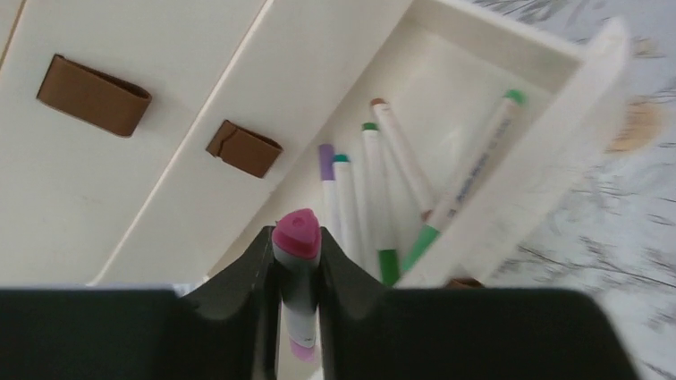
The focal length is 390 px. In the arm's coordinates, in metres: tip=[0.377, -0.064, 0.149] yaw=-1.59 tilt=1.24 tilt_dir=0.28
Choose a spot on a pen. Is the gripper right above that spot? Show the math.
Pen: at (379, 223)
Spot straight below the gripper: (413, 248)
Gap right in the image ≈ -0.029 m
Gap up in the image ≈ 0.018 m
Image right, in the arm's axes = (cos(yaw), sin(yaw)) = (cos(-1.59), sin(-1.59)) = (-0.019, -1.000)
Image up, in the arm's axes = (-sin(yaw), cos(yaw)) = (1.000, -0.019)
Move = gap right × image right + gap up × image up = -0.029 × (-0.019, -1.000) + 0.018 × (1.000, -0.019) = (0.019, 0.029) m
Target = tip + move = (0.377, -0.064) + (0.019, 0.029) = (0.396, -0.035) m
Length of the move = √(0.019² + 0.029²) = 0.035 m
Lined up (within 0.02 m)? 0.035 ≥ 0.02, so no
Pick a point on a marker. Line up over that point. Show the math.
Marker: at (509, 109)
Spot straight below the gripper: (413, 248)
Gap right in the image ≈ 0.060 m
Gap up in the image ≈ 0.075 m
Image right, in the arm's axes = (cos(yaw), sin(yaw)) = (cos(-1.59), sin(-1.59)) = (-0.019, -1.000)
Image up, in the arm's axes = (-sin(yaw), cos(yaw)) = (1.000, -0.019)
Move = gap right × image right + gap up × image up = 0.060 × (-0.019, -1.000) + 0.075 × (1.000, -0.019) = (0.074, -0.061) m
Target = tip + move = (0.377, -0.064) + (0.074, -0.061) = (0.451, -0.125) m
Length of the move = √(0.074² + (-0.061)²) = 0.096 m
Already lined up (within 0.02 m)? 0.096 ≥ 0.02, so no
